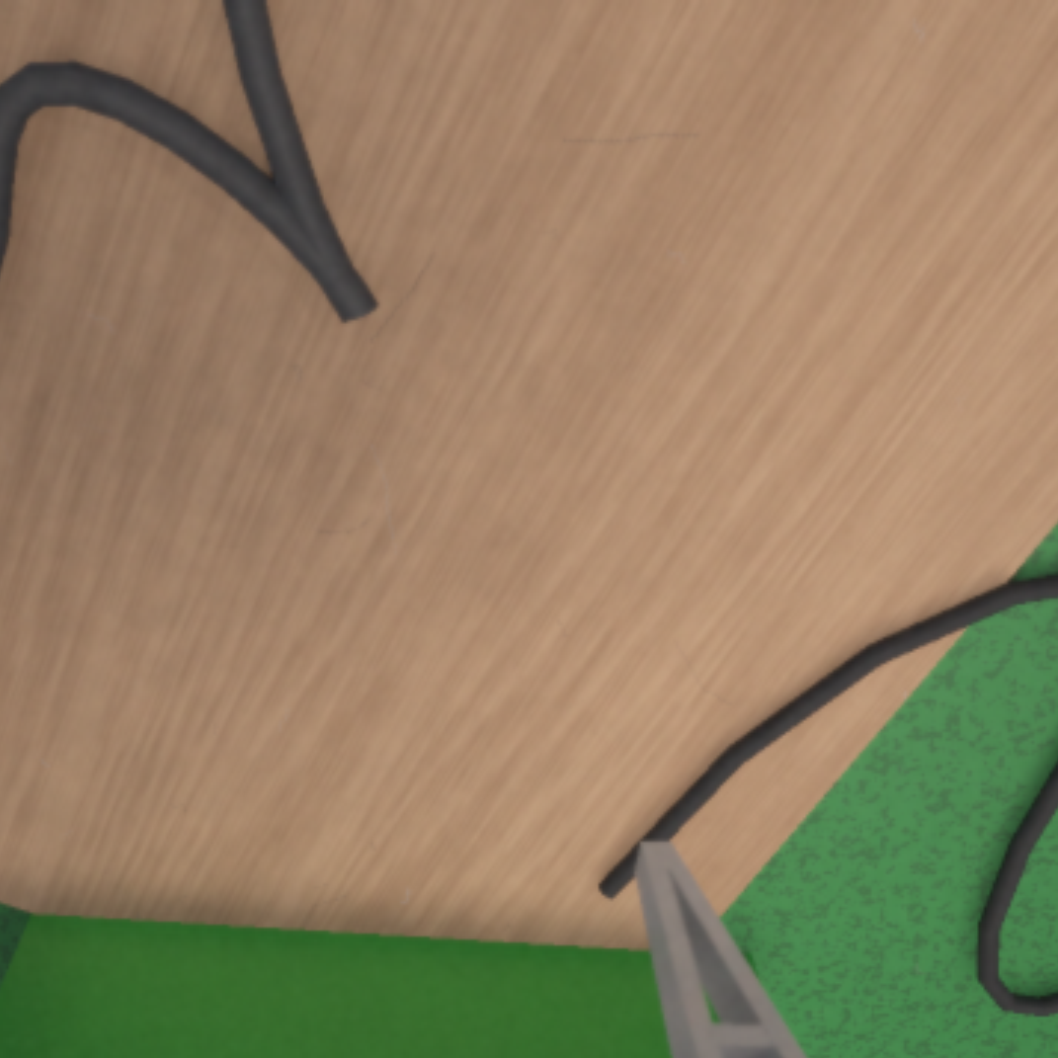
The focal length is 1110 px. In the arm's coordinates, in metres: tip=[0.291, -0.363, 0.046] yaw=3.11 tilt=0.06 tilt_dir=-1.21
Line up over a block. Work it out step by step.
Block: at (318, 1035)
Going straight down, the gripper lands at: (334, 508)
Error right in the picture: about 0.000 m
Error up in the picture: about -0.098 m
Picture right, in the arm's axes = (cos(yaw), sin(yaw)) = (cos(3.11), sin(3.11)) = (-1.000, 0.032)
Picture up, in the arm's axes = (-sin(yaw), cos(yaw)) = (-0.032, -1.000)
Move = error right * picture right + error up * picture up = 0.000 * (-1.000, 0.032) + (-0.098) * (-0.032, -1.000) = (0.003, 0.098) m
New position = tip + move = (0.291, -0.363) + (0.003, 0.098) = (0.294, -0.265) m
Length of the move = sqrt(0.003^2 + 0.098^2) = 0.098 m
Lined up before moving (within 0.02 m)? 0.098 >= 0.02, so no
